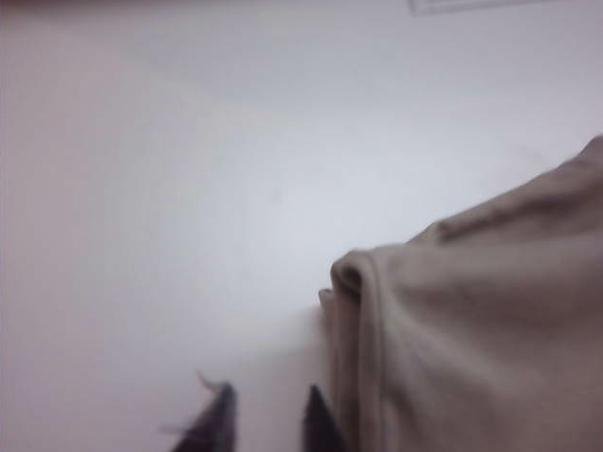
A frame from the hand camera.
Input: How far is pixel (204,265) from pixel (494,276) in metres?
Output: 0.147m
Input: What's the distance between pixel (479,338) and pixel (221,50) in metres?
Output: 0.234m
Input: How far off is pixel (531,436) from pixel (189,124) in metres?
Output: 0.243m
